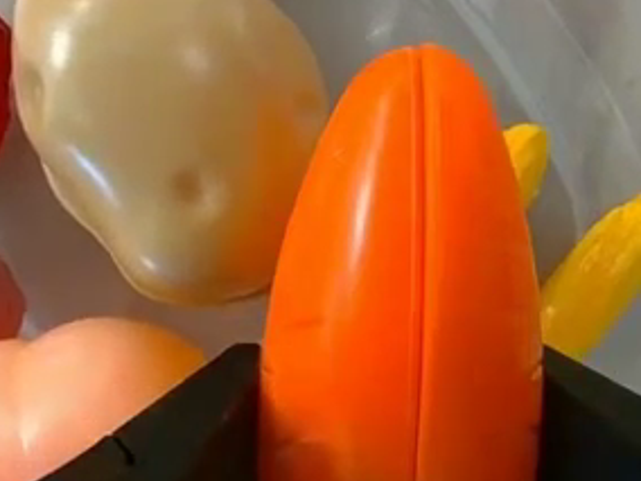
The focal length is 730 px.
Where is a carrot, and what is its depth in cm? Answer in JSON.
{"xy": [402, 330], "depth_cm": 7.9}
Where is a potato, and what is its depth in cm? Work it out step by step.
Location: (161, 102)
Edge pixels: (60, 203), (283, 11)
Size in pixels = √((283 − 60)² + (203 − 11)²) = 294 px
Physical size ≈ 4.5 cm
Depth = focal length × physical size / size in pixels = 730 × 4.5 / 294 = 11.2 cm
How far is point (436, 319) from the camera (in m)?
0.08
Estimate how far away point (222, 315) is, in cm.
13.7
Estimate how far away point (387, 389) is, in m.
0.08
